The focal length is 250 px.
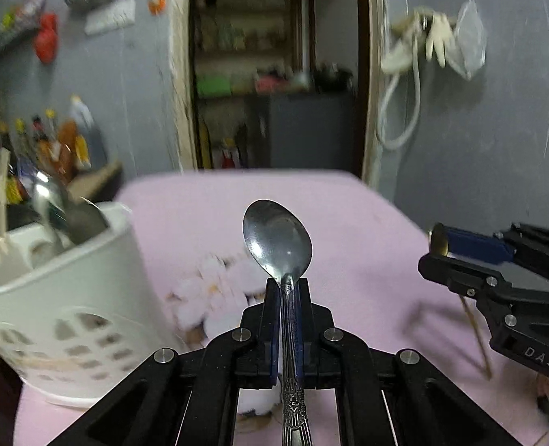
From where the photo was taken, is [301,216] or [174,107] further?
[174,107]

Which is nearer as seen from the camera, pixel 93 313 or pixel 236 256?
pixel 93 313

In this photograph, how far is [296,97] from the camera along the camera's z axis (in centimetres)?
106.8

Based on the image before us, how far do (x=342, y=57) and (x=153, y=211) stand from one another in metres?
1.40

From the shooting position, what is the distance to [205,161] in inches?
66.61

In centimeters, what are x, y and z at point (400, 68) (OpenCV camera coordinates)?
(41.4, -51.8, 63.5)

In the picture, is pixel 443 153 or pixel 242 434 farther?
pixel 443 153

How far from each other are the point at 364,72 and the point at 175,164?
2.593 feet

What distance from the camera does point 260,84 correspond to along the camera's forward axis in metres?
1.62

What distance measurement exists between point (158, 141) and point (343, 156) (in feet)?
3.15

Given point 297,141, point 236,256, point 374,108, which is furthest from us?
point 297,141

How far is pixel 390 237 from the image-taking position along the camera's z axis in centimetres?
29.4

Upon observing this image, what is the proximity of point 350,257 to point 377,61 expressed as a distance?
33.20 inches

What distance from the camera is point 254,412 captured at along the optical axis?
5.06 inches

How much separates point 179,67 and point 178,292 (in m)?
0.69

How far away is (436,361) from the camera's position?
14.6 centimetres

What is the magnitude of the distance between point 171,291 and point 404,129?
3.237 ft

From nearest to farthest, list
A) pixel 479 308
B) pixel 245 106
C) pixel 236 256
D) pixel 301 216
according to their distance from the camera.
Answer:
pixel 479 308 < pixel 236 256 < pixel 301 216 < pixel 245 106

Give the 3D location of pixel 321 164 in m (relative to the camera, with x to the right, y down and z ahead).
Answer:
(0.248, -0.310, 1.289)

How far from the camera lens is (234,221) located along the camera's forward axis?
33.5cm

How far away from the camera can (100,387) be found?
0.323 ft

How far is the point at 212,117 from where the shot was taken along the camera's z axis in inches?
72.50

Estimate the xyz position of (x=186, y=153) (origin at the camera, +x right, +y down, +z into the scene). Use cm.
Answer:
(-28.9, -22.6, 75.6)
